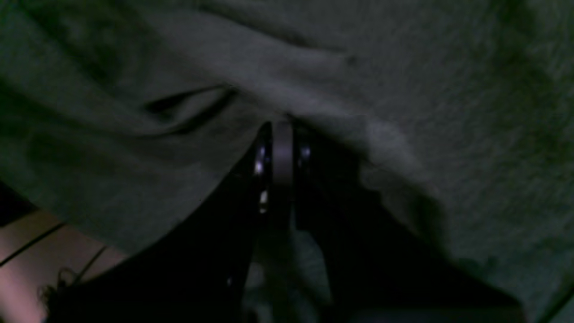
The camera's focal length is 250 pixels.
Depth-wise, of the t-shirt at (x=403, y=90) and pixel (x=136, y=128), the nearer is the t-shirt at (x=403, y=90).
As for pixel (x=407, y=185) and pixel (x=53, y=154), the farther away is pixel (x=53, y=154).
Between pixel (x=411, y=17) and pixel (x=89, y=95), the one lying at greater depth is pixel (x=89, y=95).
